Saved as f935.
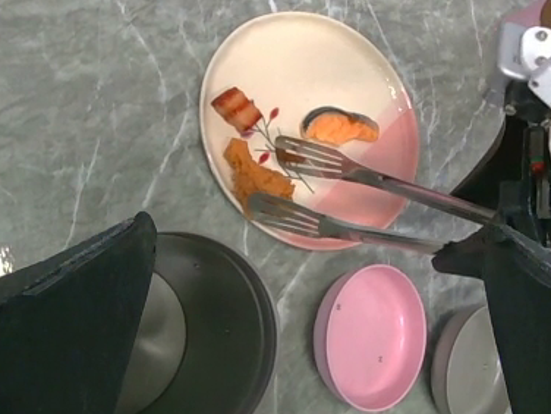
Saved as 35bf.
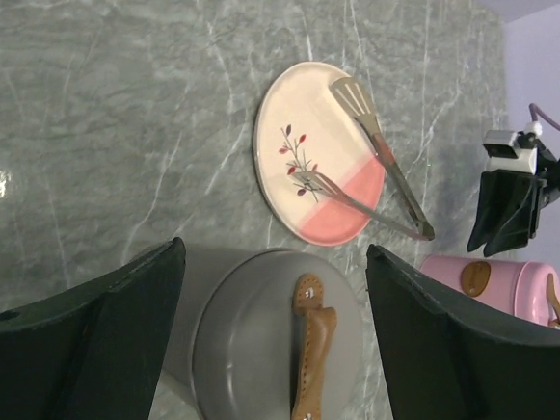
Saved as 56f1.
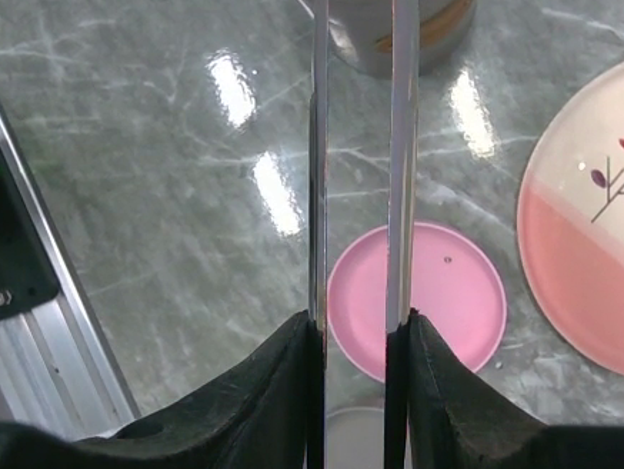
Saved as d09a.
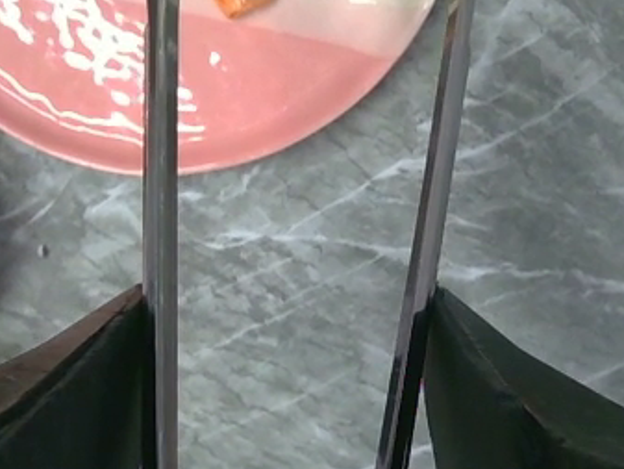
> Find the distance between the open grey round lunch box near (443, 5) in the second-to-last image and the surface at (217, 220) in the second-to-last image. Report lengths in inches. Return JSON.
{"answer_in": 8.5}
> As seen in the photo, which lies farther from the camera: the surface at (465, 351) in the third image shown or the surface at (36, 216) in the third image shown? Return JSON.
{"answer": "surface at (36, 216) in the third image shown"}
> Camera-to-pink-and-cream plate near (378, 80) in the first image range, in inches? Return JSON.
{"answer_in": 20.7}
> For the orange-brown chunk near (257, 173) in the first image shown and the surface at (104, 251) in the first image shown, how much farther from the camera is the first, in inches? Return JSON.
{"answer_in": 12.6}
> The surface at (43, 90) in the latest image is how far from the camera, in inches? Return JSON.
{"answer_in": 10.1}
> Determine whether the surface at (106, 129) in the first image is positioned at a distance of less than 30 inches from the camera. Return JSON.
{"answer": true}
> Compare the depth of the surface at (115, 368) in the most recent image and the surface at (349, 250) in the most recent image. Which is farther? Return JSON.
{"answer": "surface at (349, 250) in the most recent image"}
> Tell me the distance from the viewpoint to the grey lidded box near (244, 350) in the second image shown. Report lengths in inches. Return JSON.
{"answer_in": 6.9}
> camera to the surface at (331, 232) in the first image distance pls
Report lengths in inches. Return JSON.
{"answer_in": 18.1}
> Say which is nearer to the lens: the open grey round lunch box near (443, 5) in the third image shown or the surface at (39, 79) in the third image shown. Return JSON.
{"answer": "open grey round lunch box near (443, 5) in the third image shown"}
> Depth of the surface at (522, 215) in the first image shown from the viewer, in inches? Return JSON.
{"answer_in": 11.5}
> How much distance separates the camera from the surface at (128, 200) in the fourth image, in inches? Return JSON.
{"answer_in": 10.8}
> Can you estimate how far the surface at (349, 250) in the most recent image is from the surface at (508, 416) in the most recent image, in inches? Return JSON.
{"answer_in": 7.4}
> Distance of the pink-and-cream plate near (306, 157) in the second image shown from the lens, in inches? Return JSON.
{"answer_in": 16.4}
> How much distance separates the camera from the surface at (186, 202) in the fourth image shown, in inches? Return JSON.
{"answer_in": 10.7}
